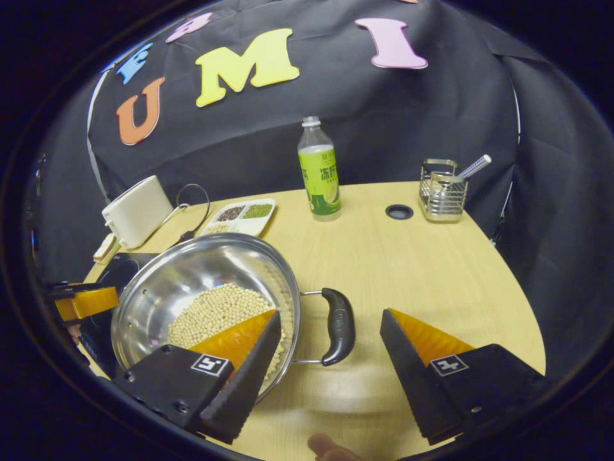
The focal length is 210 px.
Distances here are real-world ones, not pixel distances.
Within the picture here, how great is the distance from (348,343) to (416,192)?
1.344 ft

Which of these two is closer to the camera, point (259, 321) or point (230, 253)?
point (259, 321)

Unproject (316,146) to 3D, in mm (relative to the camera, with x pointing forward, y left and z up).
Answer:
(309, -12, 155)

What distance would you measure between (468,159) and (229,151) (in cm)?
80.3

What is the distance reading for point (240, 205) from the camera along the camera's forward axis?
498 millimetres

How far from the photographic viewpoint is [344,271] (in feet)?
0.90

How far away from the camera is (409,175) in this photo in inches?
22.87

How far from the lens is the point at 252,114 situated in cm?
53.1

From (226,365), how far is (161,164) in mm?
875

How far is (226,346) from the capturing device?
9.3 centimetres

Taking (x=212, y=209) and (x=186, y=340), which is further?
(x=212, y=209)

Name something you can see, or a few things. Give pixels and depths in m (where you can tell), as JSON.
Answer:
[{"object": "steel pot", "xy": [187, 275], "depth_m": 0.278}, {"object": "wire holder", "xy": [442, 191]}, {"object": "green bottle", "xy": [318, 169], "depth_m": 0.327}]

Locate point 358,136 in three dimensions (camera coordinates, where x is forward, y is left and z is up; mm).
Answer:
(535, -144, 315)

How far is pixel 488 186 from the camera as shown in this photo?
48.6 cm

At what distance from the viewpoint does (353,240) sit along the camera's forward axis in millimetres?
327

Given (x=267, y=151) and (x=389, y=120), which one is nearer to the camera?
(x=389, y=120)

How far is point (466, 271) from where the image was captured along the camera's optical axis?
214 millimetres

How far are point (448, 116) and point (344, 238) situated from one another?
0.56 metres
